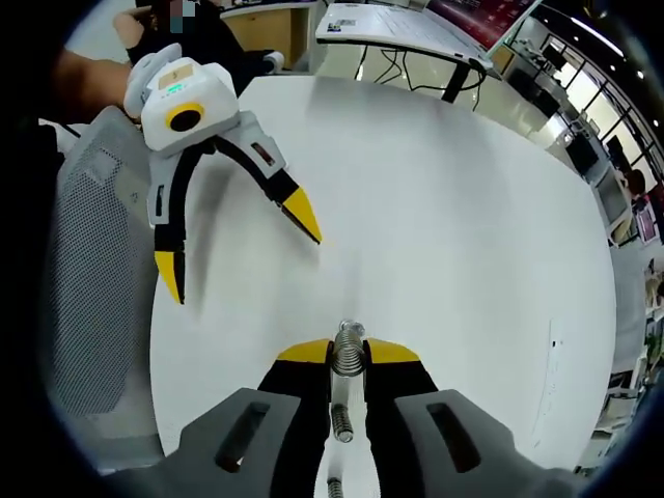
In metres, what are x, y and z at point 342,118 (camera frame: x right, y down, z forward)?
(0.004, -0.194, 0.299)

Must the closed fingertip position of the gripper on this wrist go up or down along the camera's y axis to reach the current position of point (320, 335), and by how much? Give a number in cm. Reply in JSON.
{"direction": "down", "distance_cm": 2.4}

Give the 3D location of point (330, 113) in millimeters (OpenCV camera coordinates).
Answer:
(-16, -206, 301)

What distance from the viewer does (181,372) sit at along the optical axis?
0.161 metres

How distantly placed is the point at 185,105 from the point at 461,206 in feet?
1.023

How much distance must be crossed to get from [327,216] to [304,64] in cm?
213.9

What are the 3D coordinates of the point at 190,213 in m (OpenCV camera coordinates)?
(-0.185, -0.040, 0.225)

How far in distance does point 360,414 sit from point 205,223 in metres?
0.266

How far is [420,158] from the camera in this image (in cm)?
28.5

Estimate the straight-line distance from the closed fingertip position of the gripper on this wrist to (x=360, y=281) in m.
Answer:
0.096

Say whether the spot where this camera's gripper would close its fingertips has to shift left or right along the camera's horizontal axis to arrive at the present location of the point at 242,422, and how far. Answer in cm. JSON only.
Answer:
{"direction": "left", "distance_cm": 3.2}

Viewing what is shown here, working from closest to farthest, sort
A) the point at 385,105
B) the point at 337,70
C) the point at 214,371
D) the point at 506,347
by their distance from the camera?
the point at 214,371
the point at 506,347
the point at 385,105
the point at 337,70

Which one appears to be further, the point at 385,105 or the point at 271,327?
the point at 385,105

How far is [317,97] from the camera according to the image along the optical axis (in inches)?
12.49

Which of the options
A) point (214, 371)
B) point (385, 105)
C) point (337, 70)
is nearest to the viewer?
point (214, 371)

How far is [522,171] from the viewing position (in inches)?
12.52

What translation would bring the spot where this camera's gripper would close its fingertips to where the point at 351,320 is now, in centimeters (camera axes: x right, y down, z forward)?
(0.6, 0.9, 7.5)

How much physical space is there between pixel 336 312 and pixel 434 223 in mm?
154

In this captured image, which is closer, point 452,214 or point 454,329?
point 454,329

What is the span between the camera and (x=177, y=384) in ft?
0.509

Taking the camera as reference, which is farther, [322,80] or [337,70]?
[337,70]

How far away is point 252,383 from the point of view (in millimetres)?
171

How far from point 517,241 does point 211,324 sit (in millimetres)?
415

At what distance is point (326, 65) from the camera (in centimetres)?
166.6

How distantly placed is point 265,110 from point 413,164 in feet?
0.817

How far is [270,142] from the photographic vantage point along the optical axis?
0.156 m

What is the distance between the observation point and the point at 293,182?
168mm
